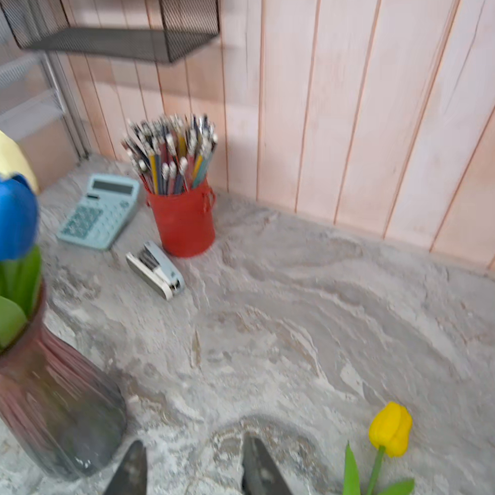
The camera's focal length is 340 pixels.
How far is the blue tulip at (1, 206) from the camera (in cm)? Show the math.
Physical size ≈ 4.0 cm
Edges: (0, 261), (3, 177)
Size in pixels = √((3 − 0)² + (261 − 177)²) = 84 px
Distance = focal length × physical size / size in pixels = 340 × 4.0 / 84 = 16.2 cm
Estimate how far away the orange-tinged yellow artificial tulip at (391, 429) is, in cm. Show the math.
Physical size ≈ 4.1 cm
Edges: (383, 447), (404, 407)
Size in pixels = √((404 − 383)² + (447 − 407)²) = 45 px
Distance = focal length × physical size / size in pixels = 340 × 4.1 / 45 = 31.0 cm
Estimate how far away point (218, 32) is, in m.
0.46
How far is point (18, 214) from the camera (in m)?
0.17
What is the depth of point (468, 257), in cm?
47.0
